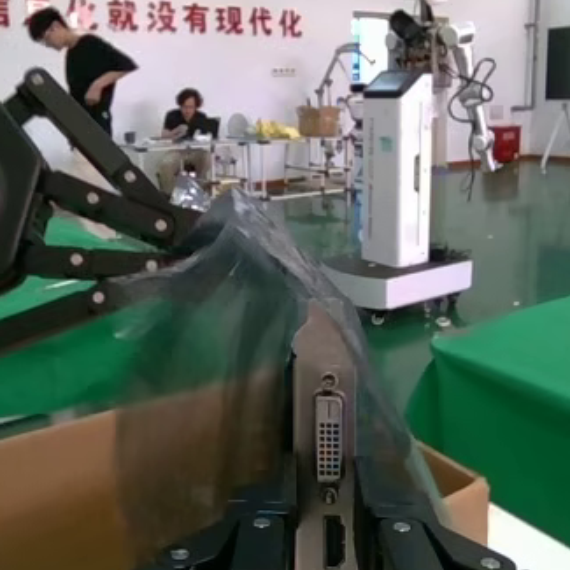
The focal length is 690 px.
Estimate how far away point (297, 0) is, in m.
6.313
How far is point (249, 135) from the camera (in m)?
5.544
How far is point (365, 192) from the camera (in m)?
3.317
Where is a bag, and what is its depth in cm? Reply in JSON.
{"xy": [234, 325], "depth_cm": 17.3}
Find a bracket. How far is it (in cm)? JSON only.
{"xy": [328, 411], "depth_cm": 14.6}
